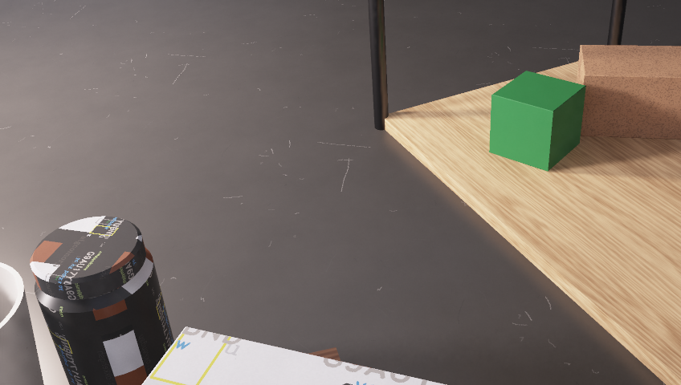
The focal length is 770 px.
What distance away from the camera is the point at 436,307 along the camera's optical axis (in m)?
0.548

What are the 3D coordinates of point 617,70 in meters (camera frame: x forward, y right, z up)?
(0.679, 0.245, 0.107)

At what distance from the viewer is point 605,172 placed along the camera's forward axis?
25.82 inches

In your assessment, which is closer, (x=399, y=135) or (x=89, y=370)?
(x=89, y=370)

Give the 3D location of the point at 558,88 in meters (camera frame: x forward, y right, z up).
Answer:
(0.665, 0.189, 0.090)

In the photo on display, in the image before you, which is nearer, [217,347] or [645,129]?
[217,347]

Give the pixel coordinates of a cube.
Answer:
[536, 119]

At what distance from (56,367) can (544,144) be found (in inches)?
16.55

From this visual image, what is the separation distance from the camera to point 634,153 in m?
0.678

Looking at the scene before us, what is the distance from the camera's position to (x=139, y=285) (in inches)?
16.90

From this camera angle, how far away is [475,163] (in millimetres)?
684

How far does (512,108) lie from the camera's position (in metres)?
0.657

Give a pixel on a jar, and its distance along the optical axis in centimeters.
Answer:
[101,301], 41.7 centimeters

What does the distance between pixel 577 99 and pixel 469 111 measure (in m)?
0.128

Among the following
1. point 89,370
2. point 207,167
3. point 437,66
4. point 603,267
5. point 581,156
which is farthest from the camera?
point 437,66

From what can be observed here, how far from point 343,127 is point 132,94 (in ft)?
0.883

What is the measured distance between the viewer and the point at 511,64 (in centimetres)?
88.2

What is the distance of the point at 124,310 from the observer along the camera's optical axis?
425 mm

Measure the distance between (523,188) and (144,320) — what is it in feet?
1.129
